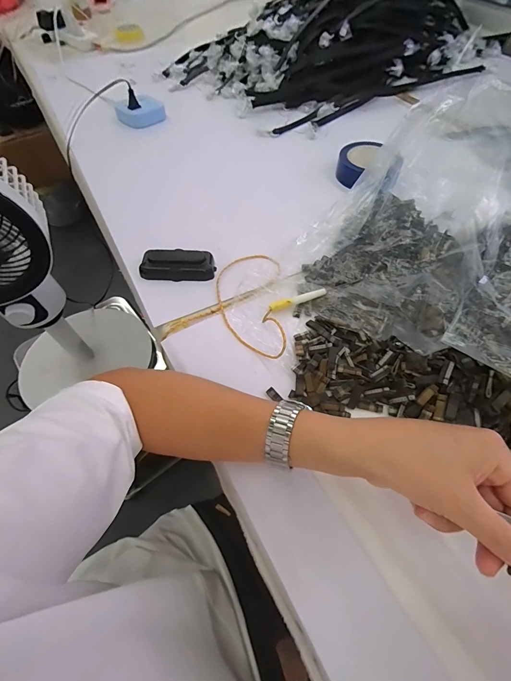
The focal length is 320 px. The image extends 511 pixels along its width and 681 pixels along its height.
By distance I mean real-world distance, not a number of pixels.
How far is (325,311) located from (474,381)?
7.35 inches

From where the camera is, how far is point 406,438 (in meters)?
0.238

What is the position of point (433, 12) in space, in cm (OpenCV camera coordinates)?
(49.6, -91.3, 90.0)

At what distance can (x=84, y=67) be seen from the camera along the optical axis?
92.2 centimetres

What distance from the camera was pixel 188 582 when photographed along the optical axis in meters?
0.344

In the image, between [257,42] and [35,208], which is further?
[257,42]

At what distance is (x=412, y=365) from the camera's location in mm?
373

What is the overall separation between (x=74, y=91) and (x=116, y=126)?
32.0cm

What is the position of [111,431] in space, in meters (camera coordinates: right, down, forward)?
(-0.120, 0.076, 0.270)

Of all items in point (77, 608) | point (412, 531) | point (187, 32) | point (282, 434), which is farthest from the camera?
point (187, 32)

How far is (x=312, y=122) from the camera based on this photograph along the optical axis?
0.762 metres

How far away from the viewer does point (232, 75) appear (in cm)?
87.7

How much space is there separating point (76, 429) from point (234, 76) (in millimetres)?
1003

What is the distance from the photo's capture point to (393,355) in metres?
0.386

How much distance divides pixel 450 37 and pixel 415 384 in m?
1.076

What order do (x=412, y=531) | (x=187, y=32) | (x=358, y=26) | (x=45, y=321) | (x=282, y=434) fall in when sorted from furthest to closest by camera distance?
(x=187, y=32) > (x=358, y=26) > (x=45, y=321) > (x=412, y=531) > (x=282, y=434)

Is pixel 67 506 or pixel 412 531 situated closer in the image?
pixel 67 506

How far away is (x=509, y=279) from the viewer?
36.7cm

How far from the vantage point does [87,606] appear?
0.203 m

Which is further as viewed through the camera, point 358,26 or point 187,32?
point 187,32

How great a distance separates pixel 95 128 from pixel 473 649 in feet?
3.273

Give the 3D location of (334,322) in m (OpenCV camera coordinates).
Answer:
(0.106, -0.023, 0.431)

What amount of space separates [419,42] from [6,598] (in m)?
1.286
